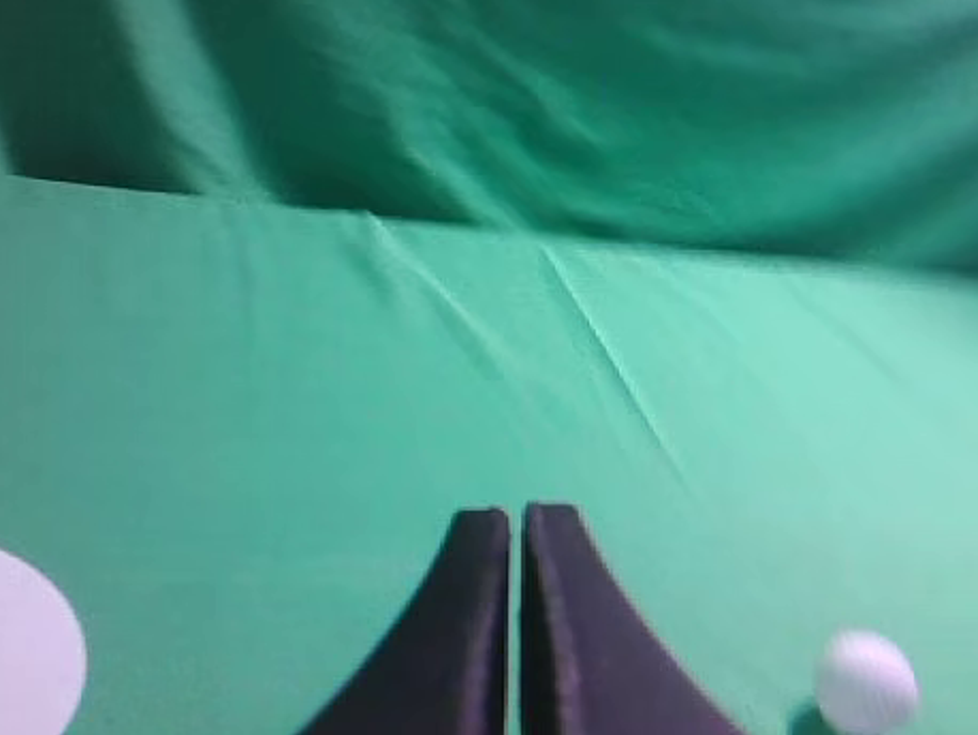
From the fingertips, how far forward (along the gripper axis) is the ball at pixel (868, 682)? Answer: 229 millimetres along the approach axis.
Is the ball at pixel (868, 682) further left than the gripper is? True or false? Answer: false
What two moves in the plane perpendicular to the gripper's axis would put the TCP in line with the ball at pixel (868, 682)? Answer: Move 136 millimetres to the right and 207 millimetres down.
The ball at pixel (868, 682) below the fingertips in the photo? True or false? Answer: True.
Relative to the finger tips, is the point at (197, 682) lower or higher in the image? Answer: In the image, the point at (197, 682) appears lower than the finger tips.
